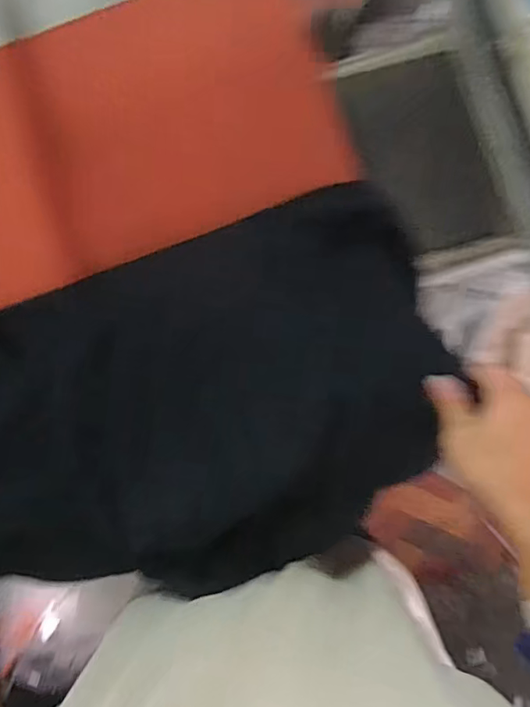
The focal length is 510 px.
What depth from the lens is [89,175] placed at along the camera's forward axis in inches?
19.71

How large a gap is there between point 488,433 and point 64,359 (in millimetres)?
374

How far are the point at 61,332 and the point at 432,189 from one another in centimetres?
44.7

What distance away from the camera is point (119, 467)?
44.0 cm

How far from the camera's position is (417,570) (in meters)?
1.396

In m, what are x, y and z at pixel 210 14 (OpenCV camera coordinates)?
(-0.056, -0.317, 0.515)

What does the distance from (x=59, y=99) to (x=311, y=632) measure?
504 millimetres

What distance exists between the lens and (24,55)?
48.5cm

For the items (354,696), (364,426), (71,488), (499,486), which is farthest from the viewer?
(364,426)

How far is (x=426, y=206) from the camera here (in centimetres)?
63.8

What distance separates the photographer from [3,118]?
47.8cm

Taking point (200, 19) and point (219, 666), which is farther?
point (200, 19)

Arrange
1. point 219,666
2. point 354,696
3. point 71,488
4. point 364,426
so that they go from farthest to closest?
point 364,426 → point 71,488 → point 219,666 → point 354,696

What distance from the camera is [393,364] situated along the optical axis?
0.512 metres

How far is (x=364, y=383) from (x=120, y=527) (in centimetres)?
26.1

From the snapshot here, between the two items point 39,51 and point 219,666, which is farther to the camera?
point 39,51

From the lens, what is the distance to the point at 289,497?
0.454m

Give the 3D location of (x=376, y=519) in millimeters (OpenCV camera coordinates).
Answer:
(304, 473, 1438)

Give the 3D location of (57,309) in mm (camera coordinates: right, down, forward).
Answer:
(-202, -41, 475)

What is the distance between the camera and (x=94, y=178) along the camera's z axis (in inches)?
19.82

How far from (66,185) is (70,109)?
0.068 meters

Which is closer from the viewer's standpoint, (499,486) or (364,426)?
(499,486)

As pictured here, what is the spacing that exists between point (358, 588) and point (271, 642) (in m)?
0.119
